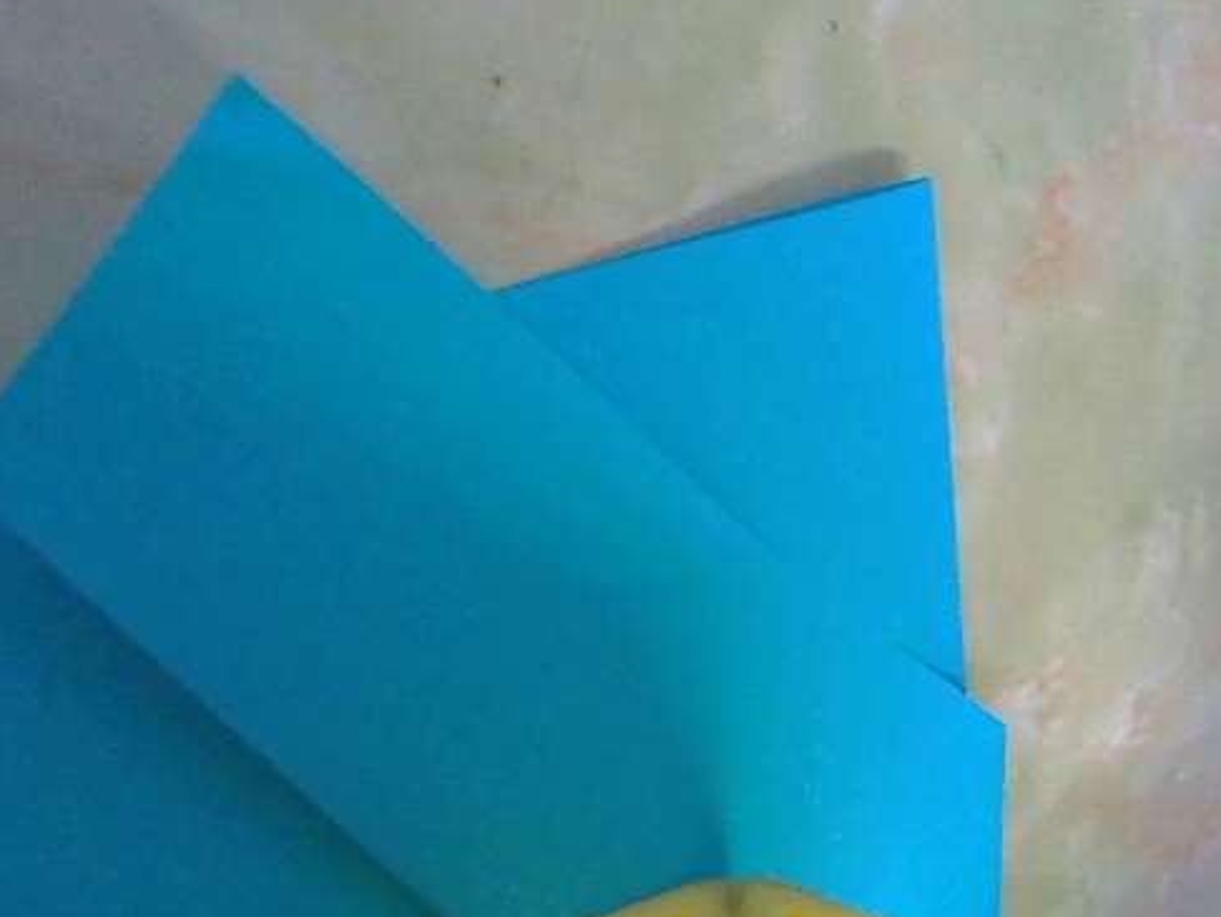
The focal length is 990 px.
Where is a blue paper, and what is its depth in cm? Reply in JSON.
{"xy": [282, 443], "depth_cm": 5.9}
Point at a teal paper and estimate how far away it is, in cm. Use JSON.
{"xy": [767, 350], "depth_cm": 8.2}
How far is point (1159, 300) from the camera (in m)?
0.129
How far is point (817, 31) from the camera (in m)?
0.080
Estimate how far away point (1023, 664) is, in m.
0.124
